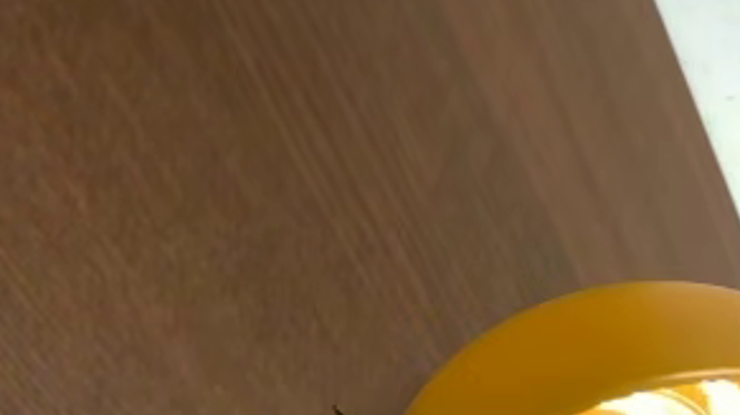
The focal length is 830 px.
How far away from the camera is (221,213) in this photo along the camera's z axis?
295mm

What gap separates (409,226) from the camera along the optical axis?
1.138 feet

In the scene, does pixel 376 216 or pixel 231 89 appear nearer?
pixel 231 89

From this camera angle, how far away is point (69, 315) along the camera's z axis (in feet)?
0.861

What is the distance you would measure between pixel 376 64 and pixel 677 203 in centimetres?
22.3

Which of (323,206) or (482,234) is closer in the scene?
(323,206)

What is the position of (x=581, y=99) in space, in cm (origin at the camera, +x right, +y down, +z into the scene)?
(10.9, -5.5, 41.8)

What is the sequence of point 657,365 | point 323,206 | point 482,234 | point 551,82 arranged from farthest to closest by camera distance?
point 551,82 > point 482,234 > point 323,206 > point 657,365

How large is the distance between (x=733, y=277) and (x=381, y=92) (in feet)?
0.944

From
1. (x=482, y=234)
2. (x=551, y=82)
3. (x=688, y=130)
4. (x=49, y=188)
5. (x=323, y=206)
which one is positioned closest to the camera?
(x=49, y=188)

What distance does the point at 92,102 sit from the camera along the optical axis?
0.882 feet

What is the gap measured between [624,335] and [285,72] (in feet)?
0.806

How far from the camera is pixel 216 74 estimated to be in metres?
0.295

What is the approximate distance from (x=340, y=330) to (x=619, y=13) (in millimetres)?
240

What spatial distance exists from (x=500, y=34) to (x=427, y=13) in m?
0.045

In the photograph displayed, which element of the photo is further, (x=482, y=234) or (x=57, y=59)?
(x=482, y=234)

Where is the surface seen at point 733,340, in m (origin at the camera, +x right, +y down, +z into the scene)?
(0.036, 0.013, 0.080)

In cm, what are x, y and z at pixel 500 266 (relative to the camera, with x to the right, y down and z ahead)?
(6.1, 2.7, 37.9)

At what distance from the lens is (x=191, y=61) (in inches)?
11.41

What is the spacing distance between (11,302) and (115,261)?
0.034 m

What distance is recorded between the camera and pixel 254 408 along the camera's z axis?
0.986ft

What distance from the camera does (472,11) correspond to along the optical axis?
1.220ft

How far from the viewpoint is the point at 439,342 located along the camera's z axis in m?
0.355
